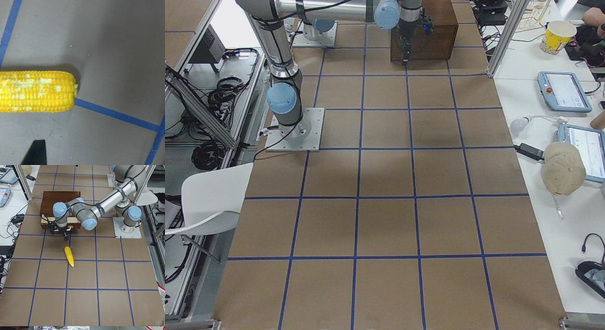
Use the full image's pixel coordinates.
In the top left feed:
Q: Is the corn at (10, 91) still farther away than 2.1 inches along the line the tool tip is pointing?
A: Yes
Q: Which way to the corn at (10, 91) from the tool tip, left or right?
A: Confirmed: left.
